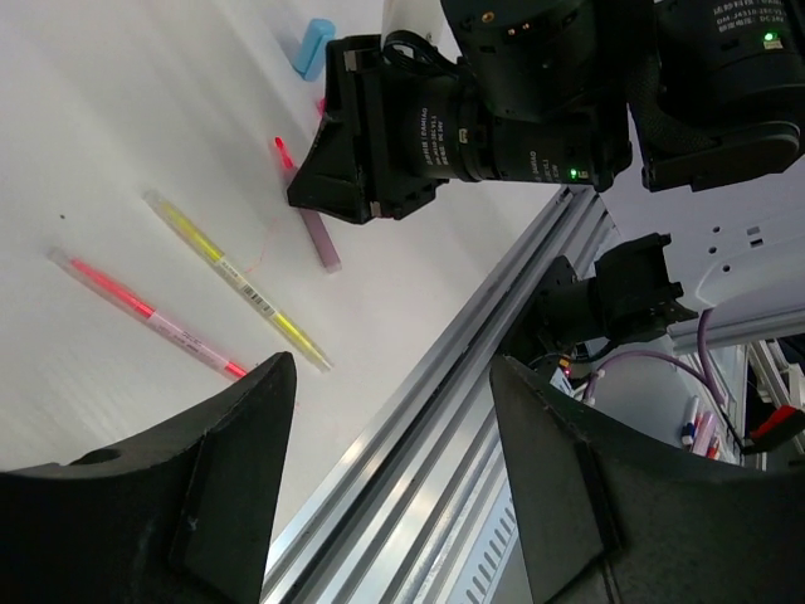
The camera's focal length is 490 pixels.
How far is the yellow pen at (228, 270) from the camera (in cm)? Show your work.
Real size ≈ 15.4 cm
Opposite edges: (147, 192), (329, 368)
Size in the image = √((329 - 147)² + (368 - 192)²) = 253 px
Distance from the camera = focal length × real size / size in the image = 490 × 15.4 / 253 = 29.8 cm
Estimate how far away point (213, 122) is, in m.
0.325
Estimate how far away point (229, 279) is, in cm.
30.0
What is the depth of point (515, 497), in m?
0.127
